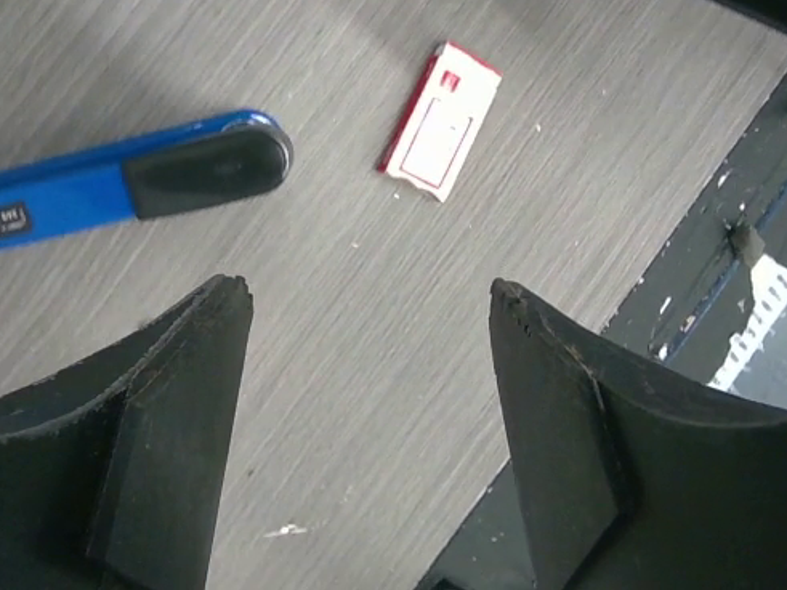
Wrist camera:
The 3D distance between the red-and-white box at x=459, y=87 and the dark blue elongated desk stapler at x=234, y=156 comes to 0.14m.
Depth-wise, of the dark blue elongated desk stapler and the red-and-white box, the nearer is the dark blue elongated desk stapler.
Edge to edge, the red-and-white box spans 0.04m.
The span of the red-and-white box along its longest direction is 0.07m.
